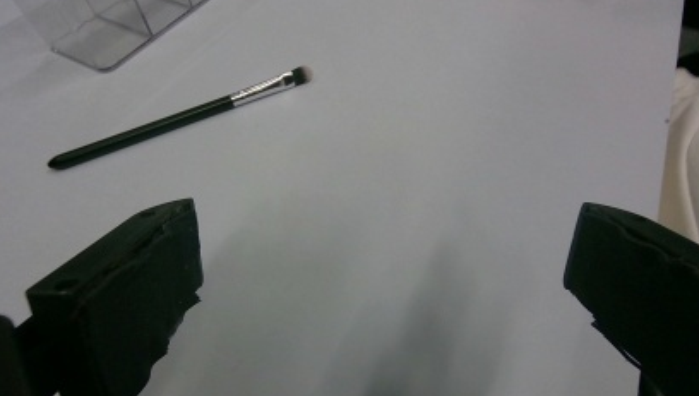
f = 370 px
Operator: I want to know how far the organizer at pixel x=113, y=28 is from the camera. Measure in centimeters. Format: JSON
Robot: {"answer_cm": 24.1}
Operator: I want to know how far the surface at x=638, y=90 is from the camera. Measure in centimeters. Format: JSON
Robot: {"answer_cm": 24.1}
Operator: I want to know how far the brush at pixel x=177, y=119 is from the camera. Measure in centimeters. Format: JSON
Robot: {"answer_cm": 21.6}
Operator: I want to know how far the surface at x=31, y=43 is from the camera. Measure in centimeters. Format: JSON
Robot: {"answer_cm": 26.0}
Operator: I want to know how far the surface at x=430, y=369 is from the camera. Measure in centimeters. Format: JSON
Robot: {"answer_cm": 14.8}
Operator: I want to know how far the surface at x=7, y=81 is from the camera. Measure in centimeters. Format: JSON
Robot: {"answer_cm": 23.9}
